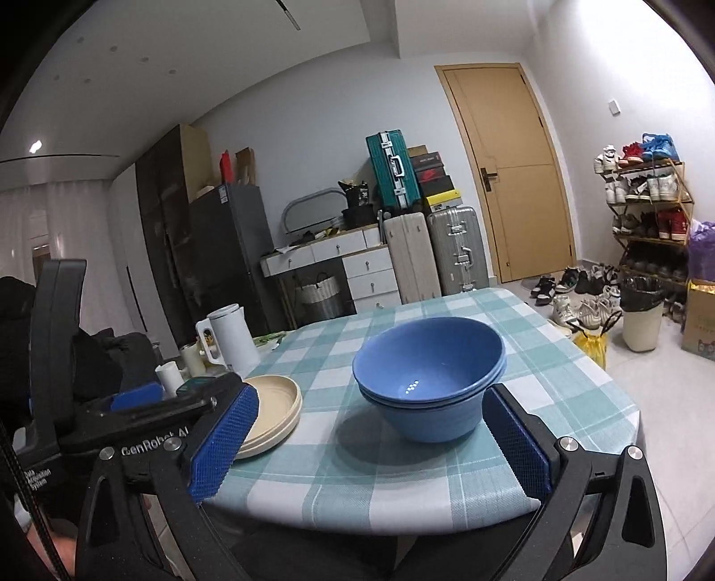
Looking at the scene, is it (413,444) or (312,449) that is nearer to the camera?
(413,444)

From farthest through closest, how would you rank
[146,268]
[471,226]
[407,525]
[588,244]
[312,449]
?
1. [146,268]
2. [588,244]
3. [471,226]
4. [312,449]
5. [407,525]

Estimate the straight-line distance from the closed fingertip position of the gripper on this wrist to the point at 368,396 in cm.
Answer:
13.7

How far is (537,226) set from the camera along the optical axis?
212.1 centimetres

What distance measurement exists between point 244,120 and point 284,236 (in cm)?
139.3

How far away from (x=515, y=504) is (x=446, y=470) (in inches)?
3.38

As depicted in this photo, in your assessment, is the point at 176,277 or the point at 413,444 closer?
the point at 413,444

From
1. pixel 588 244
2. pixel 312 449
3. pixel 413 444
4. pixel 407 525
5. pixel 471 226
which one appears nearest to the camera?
pixel 407 525

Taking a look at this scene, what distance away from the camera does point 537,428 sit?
0.072m

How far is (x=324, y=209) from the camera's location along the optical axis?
88.93 inches

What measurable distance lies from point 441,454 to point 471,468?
0.135ft

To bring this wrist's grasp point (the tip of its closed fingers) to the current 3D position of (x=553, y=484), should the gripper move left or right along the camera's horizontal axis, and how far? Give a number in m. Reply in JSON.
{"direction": "right", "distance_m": 0.050}

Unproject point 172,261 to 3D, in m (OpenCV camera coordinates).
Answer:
(-1.954, -0.475, 2.179)

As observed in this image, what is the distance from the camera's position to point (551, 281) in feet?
5.503

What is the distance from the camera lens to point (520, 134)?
1.867 meters

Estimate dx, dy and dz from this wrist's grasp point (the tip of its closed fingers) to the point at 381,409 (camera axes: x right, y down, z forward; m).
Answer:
(0.010, 0.060, 0.123)

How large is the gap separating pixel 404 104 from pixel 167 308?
307.5 centimetres

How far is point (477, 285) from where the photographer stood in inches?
73.39

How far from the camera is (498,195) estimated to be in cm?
209.7

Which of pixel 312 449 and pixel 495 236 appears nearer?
pixel 312 449

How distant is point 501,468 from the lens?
0.717 feet

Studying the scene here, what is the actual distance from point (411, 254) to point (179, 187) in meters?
2.207

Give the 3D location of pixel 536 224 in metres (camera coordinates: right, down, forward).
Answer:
(1.537, -0.791, 2.118)

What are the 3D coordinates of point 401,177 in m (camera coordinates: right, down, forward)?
(0.219, -0.929, 1.763)

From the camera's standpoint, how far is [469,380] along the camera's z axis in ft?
1.095

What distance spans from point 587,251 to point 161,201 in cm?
418.1

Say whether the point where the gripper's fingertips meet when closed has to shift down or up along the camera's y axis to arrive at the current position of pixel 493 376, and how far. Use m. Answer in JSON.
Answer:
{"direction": "down", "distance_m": 0.025}
